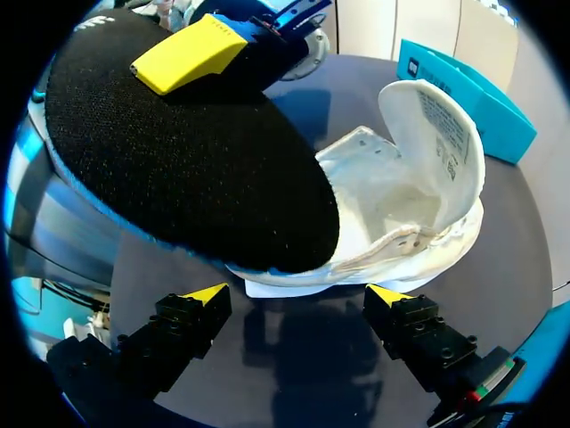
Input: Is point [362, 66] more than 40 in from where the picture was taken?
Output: no
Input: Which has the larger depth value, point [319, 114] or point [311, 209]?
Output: point [319, 114]
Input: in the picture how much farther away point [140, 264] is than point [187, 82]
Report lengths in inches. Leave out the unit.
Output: 6.5
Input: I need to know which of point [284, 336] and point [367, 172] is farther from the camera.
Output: point [284, 336]
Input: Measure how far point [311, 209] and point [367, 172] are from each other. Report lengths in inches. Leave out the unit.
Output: 3.4
